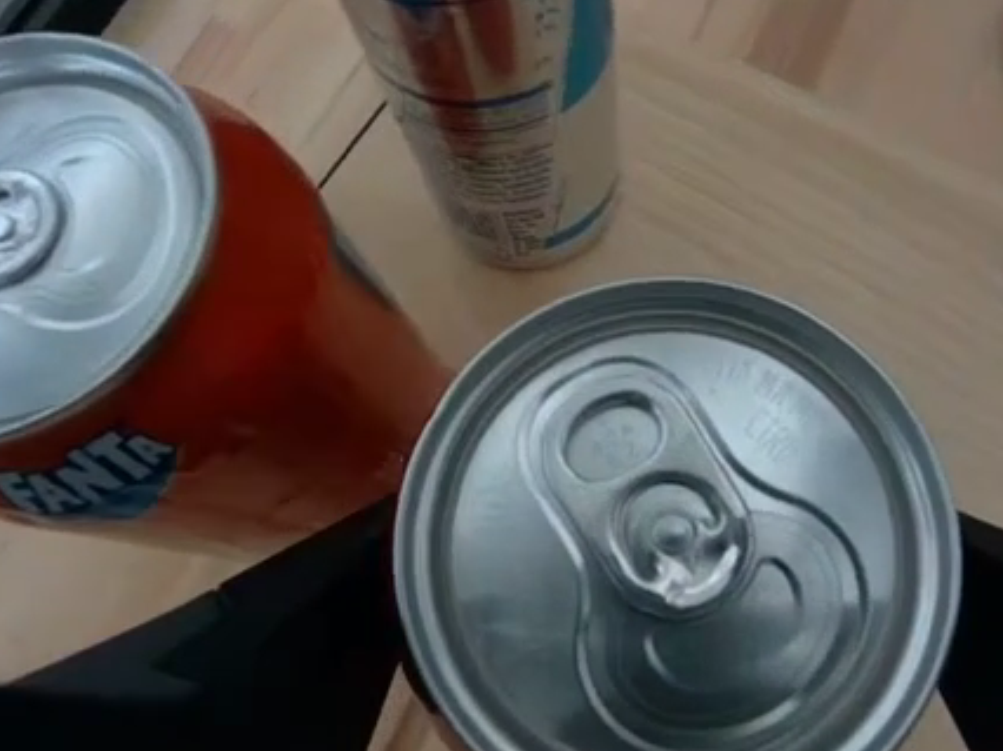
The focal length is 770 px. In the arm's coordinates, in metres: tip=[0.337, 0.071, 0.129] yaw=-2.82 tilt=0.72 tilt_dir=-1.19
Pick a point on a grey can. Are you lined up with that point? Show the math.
Grey can: at (681, 552)
Spot straight below the gripper: (667, 536)
Gap right in the picture ≈ 0.001 m
Gap up in the picture ≈ -0.008 m
Picture right, in the arm's axes = (cos(yaw), sin(yaw)) = (cos(-2.82), sin(-2.82)) = (-0.949, -0.316)
Picture up, in the arm's axes = (-sin(yaw), cos(yaw)) = (0.316, -0.949)
Move = gap right × picture right + gap up × picture up = 0.001 × (-0.949, -0.316) + (-0.008) × (0.316, -0.949) = (-0.003, 0.007) m
Target = tip + move = (0.337, 0.071) + (-0.003, 0.007) = (0.334, 0.078) m
Distance to move = √((-0.003)² + 0.007²) = 0.008 m
Lined up (within 0.02 m)? 0.008 < 0.02, so yes
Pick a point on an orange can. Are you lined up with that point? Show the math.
Orange can: at (137, 368)
Spot straight below the gripper: (667, 536)
Gap right in the picture ≈ -0.059 m
Gap up in the picture ≈ 0.012 m
Picture right, in the arm's axes = (cos(yaw), sin(yaw)) = (cos(-2.82), sin(-2.82)) = (-0.949, -0.316)
Picture up, in the arm's axes = (-sin(yaw), cos(yaw)) = (0.316, -0.949)
Move = gap right × picture right + gap up × picture up = -0.059 × (-0.949, -0.316) + 0.012 × (0.316, -0.949) = (0.060, 0.007) m
Target = tip + move = (0.337, 0.071) + (0.060, 0.007) = (0.397, 0.078) m
Distance to move = √(0.060² + 0.007²) = 0.060 m
Lined up (within 0.02 m)? 0.060 ≥ 0.02, so no
